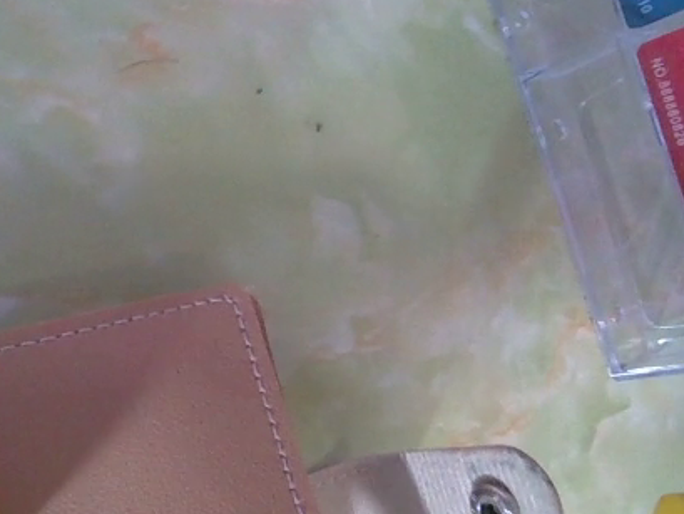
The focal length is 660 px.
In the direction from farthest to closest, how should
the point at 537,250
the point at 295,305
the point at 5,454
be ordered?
the point at 537,250 → the point at 295,305 → the point at 5,454

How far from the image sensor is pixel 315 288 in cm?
15.0

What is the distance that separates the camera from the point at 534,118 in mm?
211

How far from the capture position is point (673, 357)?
21.1 centimetres

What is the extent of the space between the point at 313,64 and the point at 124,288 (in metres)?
0.075

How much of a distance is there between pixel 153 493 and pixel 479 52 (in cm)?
15.7

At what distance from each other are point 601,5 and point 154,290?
0.164 meters

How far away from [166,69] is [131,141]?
0.019 m

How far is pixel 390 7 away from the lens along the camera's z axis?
184mm

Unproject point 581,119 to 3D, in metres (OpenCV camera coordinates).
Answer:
(0.077, -0.044, 0.217)

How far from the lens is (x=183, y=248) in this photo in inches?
5.24

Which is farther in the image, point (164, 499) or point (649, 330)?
point (649, 330)

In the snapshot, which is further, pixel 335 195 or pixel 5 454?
pixel 335 195

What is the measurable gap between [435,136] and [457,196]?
1.8 cm

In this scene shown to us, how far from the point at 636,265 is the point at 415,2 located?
0.359 ft

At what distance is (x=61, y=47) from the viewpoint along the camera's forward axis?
0.127 m

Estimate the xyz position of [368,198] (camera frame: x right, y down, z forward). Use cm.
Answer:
(0.7, -1.4, 16.4)

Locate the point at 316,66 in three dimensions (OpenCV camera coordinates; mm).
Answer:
(-6, -47, 164)

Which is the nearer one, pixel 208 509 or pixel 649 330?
pixel 208 509

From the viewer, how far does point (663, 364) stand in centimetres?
21.4

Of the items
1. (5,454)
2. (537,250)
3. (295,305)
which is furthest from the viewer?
(537,250)

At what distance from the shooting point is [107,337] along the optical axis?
0.109 metres

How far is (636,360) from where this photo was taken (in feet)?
0.706
